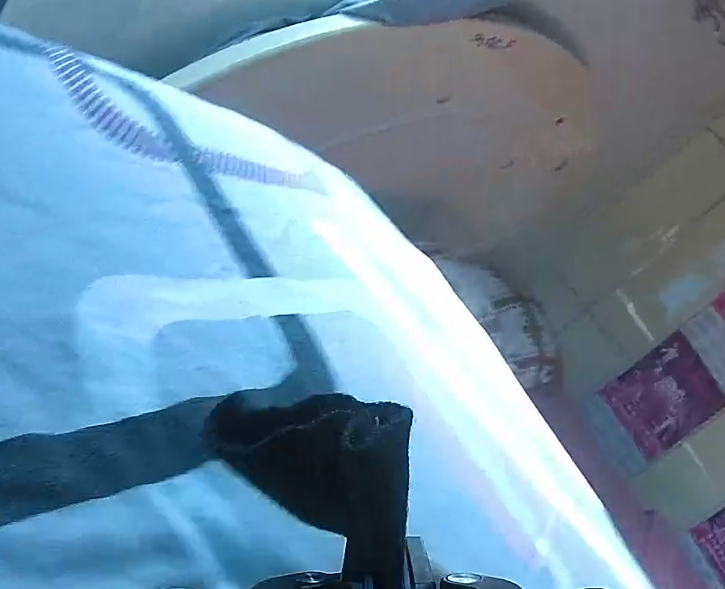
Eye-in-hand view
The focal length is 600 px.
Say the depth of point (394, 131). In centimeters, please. approx. 108.7 centimeters
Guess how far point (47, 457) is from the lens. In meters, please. approx. 0.164 meters
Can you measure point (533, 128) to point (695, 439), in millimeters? approx. 1642 millimeters
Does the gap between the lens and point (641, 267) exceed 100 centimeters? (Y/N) Y
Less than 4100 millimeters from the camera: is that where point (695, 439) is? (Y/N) Y
